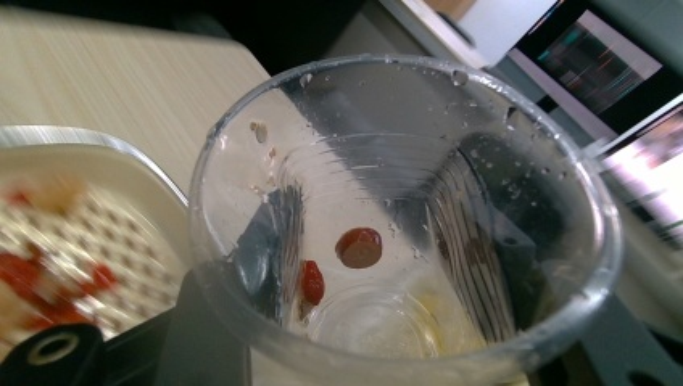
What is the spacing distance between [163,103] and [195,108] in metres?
0.040

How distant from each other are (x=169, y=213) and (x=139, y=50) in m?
0.348

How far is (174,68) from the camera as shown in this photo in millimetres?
467

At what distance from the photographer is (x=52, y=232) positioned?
17.0cm

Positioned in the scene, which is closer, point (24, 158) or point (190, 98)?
point (24, 158)

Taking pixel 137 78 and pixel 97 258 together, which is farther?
pixel 137 78

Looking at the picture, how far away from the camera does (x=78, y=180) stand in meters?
0.185

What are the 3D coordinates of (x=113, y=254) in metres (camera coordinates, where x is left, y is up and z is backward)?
(0.119, -0.033, -0.183)

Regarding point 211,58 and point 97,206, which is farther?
point 211,58

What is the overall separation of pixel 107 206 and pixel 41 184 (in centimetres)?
3.0

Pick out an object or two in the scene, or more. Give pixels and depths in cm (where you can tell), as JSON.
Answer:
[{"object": "cup", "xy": [403, 217]}, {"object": "strainer bowl", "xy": [73, 234], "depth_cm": 17.5}]

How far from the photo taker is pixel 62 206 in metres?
0.177

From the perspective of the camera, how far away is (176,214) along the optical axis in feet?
0.661

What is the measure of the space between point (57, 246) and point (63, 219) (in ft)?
0.049

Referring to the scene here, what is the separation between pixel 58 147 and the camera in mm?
179

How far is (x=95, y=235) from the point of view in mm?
182

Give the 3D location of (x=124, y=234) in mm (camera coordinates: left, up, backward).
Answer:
(119, -23, -191)

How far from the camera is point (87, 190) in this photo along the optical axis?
0.187m
